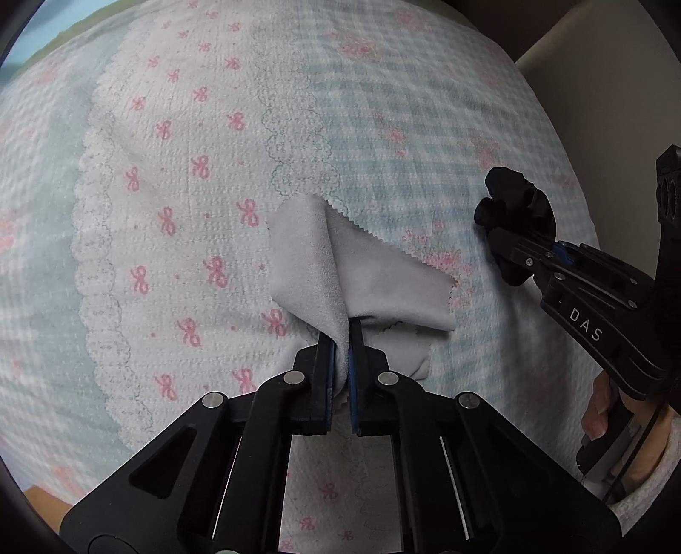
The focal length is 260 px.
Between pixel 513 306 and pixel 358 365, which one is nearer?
pixel 358 365

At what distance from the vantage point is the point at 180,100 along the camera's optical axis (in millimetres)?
128

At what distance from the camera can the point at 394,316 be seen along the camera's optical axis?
0.439 ft

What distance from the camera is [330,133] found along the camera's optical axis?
153mm

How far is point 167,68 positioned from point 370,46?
17.6 cm

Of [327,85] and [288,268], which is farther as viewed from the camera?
[327,85]

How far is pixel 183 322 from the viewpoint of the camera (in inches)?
4.62

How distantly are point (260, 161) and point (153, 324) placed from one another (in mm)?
110

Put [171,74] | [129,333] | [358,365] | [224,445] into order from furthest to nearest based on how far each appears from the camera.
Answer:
[171,74] → [129,333] → [358,365] → [224,445]

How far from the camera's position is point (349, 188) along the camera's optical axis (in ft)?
0.497

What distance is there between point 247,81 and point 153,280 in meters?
0.143

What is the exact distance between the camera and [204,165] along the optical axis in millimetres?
129

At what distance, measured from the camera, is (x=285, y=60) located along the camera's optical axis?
153 mm

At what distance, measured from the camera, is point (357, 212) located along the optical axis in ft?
0.495

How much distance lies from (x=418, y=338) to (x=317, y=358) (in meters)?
0.082

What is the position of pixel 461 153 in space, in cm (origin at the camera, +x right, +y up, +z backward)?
(9.6, 8.6, -18.2)

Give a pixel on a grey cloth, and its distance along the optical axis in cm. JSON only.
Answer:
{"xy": [323, 255], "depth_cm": 12.0}

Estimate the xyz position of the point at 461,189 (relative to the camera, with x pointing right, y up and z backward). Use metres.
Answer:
(0.089, 0.053, -0.176)

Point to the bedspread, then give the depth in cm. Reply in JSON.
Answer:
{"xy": [170, 191], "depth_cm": 12.1}
